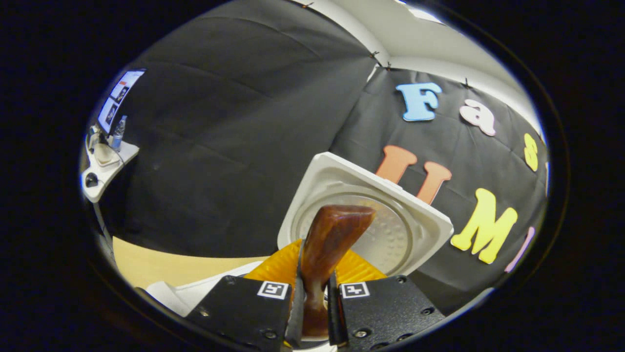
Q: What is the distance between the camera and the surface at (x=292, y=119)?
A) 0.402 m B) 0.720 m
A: B
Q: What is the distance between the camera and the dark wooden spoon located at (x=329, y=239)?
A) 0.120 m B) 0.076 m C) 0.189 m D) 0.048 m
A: B
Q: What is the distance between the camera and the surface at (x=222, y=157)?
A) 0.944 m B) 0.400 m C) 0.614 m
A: C
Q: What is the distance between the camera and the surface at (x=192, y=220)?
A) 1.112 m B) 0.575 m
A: B
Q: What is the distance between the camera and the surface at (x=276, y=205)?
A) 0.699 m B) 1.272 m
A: A
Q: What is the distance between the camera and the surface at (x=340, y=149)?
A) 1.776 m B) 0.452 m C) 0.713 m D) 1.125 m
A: C
